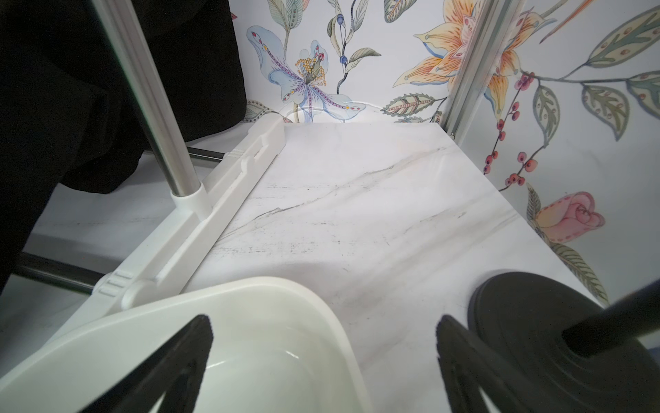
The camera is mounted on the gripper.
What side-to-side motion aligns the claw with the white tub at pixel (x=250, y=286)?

left by 4.3 cm

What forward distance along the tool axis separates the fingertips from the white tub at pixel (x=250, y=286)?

about 3.7 cm

